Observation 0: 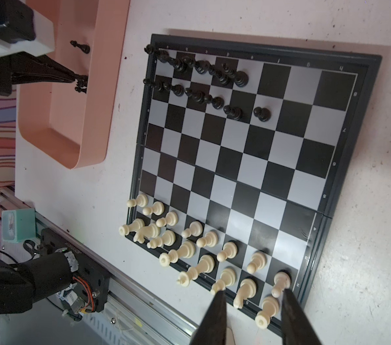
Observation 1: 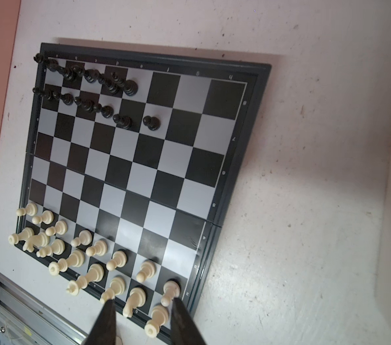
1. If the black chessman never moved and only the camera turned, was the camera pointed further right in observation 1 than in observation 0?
Yes.
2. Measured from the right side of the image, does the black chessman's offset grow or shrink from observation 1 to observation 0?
Shrink.
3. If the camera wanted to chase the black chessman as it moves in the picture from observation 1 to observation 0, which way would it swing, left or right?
Right.
